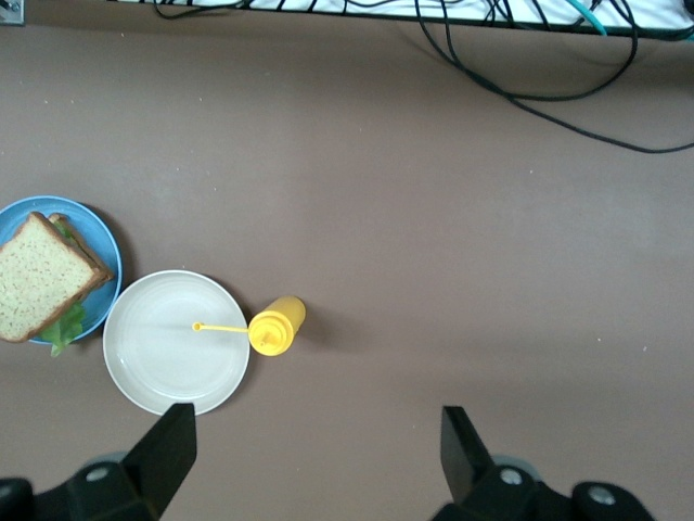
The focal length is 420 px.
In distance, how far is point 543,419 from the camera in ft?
1.90

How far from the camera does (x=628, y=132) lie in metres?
0.56

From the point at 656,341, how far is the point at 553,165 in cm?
28.2

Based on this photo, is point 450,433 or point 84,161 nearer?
point 450,433

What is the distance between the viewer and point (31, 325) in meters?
0.52

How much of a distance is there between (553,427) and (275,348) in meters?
0.41

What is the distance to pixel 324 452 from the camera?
585 millimetres

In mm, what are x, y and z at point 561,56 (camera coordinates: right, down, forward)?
(285, -277, 561)

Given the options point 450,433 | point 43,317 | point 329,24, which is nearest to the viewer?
point 450,433

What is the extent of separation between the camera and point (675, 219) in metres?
0.57

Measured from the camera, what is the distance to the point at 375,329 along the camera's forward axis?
1.892 ft

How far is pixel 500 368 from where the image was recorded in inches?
22.74

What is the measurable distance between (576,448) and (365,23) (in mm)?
653

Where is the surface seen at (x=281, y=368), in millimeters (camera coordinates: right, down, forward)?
(-95, 147, 581)

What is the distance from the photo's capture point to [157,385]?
576 mm

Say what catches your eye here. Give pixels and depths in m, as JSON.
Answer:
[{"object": "blue plate", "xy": [97, 232], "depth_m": 0.567}, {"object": "sandwich", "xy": [45, 277], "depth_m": 0.520}]

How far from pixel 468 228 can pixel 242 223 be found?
12.17 inches

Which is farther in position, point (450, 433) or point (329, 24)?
point (329, 24)
